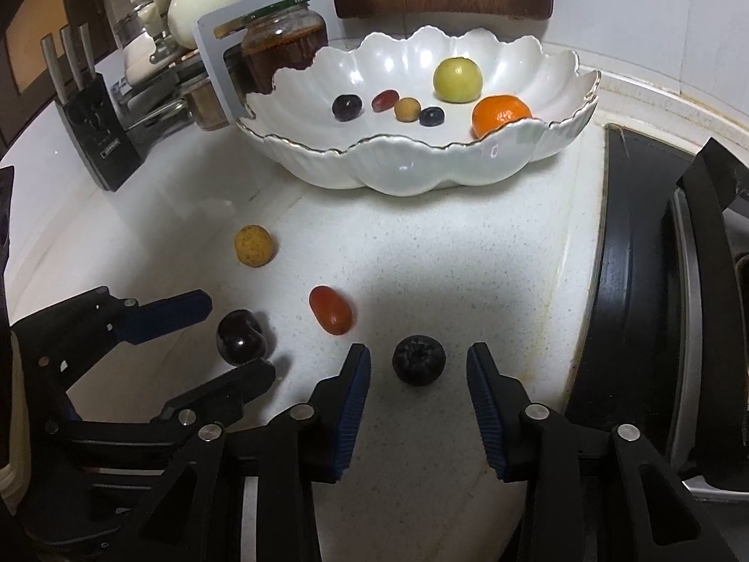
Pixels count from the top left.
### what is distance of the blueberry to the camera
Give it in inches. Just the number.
5.0

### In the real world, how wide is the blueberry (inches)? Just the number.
0.9

